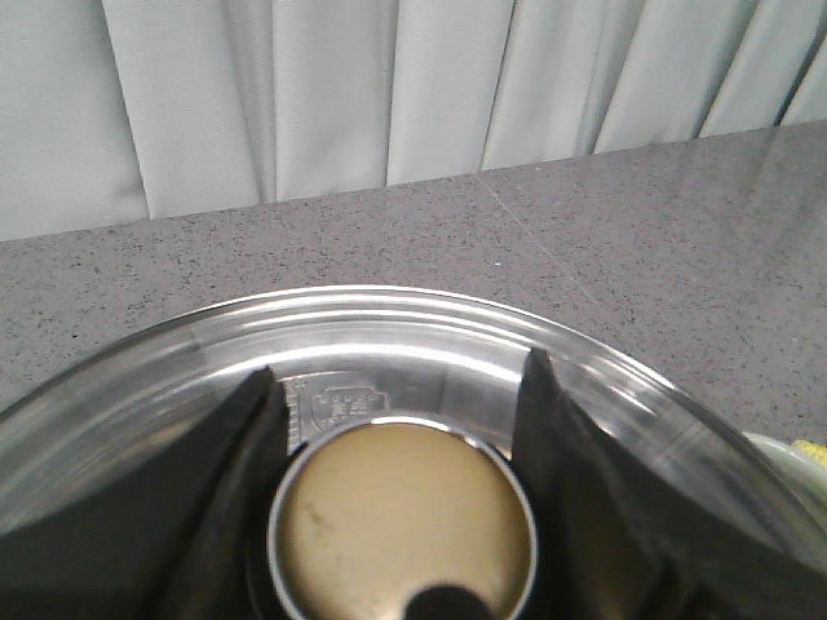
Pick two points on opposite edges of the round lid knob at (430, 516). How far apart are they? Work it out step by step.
Physical size: about 4.0 cm
Endpoints: (269, 516), (534, 516)
Size in the image = 534 - 269 = 265 px
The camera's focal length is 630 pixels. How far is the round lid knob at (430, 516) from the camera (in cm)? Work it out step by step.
Distance = focal length * physical size / size in the image = 630 * 4.0 / 265 = 9.5 cm
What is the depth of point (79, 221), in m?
0.45
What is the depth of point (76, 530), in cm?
6.8
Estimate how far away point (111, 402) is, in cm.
18.1
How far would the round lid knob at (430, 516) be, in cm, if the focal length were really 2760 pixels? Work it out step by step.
Distance = focal length * physical size / size in the image = 2760 * 4.0 / 265 = 41.7 cm
